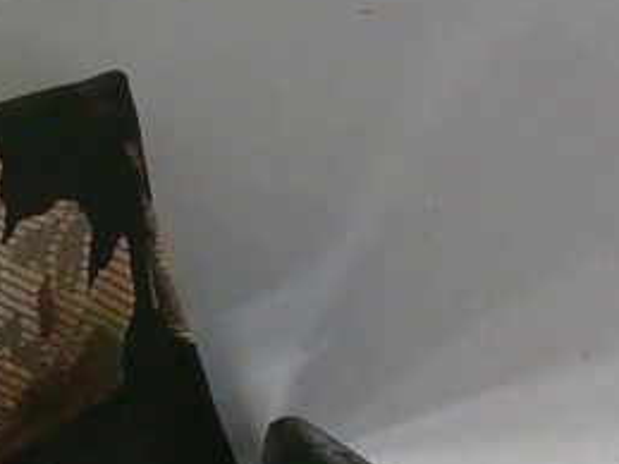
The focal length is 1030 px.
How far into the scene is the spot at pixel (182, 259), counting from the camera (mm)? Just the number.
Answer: 136
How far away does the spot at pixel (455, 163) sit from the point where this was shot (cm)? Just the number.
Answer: 13.9
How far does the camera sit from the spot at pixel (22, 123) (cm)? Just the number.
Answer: 9.4
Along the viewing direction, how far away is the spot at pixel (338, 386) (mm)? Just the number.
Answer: 149
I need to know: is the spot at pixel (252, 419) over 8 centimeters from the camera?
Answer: Yes
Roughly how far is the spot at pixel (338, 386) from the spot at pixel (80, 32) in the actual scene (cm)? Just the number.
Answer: 6.2
